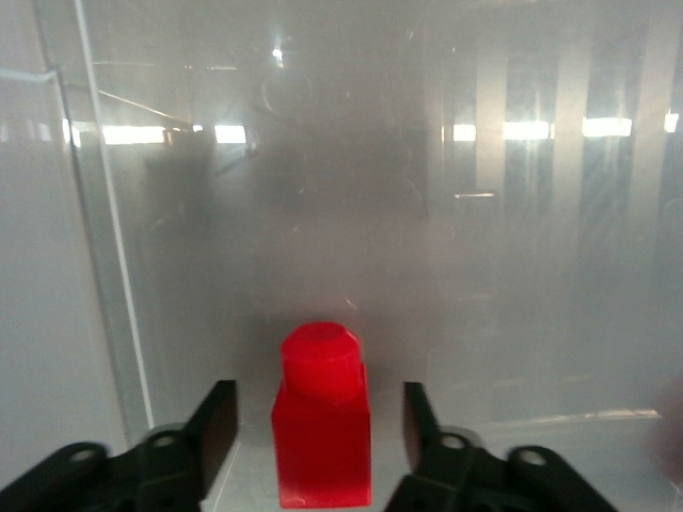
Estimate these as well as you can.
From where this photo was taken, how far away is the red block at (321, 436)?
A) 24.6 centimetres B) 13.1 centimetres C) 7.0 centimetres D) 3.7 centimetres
B
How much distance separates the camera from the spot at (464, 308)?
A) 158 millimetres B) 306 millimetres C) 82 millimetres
A
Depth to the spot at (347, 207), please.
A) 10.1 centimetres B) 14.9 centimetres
B
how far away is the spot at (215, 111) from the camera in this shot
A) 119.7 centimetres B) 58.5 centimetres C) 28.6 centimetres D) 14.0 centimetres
D
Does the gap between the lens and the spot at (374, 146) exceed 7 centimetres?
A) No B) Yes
B
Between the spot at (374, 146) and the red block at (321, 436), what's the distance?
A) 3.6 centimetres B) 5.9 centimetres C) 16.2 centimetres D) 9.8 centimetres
D
